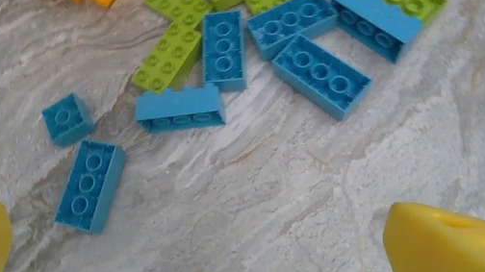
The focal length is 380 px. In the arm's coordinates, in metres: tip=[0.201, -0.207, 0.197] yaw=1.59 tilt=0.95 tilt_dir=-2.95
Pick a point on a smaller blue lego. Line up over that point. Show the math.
Smaller blue lego: at (222, 31)
Where the gripper would land: (261, 259)
Error right in the image ≈ -0.016 m
Error up in the image ≈ 0.171 m
Image right, in the arm's axes = (cos(yaw), sin(yaw)) = (cos(1.59), sin(1.59)) = (-0.019, 1.000)
Image up, in the arm's axes = (-sin(yaw), cos(yaw)) = (-1.000, -0.019)
Move = error right × image right + error up × image up = -0.016 × (-0.019, 1.000) + 0.171 × (-1.000, -0.019) = (-0.171, -0.019) m
Target = tip + move = (0.201, -0.207) + (-0.171, -0.019) = (0.030, -0.226) m
Distance to move = √((-0.171)² + (-0.019)²) = 0.172 m
Already lined up (within 0.02 m)? 0.172 ≥ 0.02, so no
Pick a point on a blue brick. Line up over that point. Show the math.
Blue brick: at (334, 86)
Where the gripper would land: (261, 259)
Error right in the image ≈ 0.063 m
Error up in the image ≈ 0.113 m
Image right, in the arm's axes = (cos(yaw), sin(yaw)) = (cos(1.59), sin(1.59)) = (-0.019, 1.000)
Image up, in the arm's axes = (-sin(yaw), cos(yaw)) = (-1.000, -0.019)
Move = error right × image right + error up × image up = 0.063 × (-0.019, 1.000) + 0.113 × (-1.000, -0.019) = (-0.114, 0.061) m
Target = tip + move = (0.201, -0.207) + (-0.114, 0.061) = (0.087, -0.146) m
Distance to move = √((-0.114)² + 0.061²) = 0.129 m
Already lined up (within 0.02 m)? 0.129 ≥ 0.02, so no
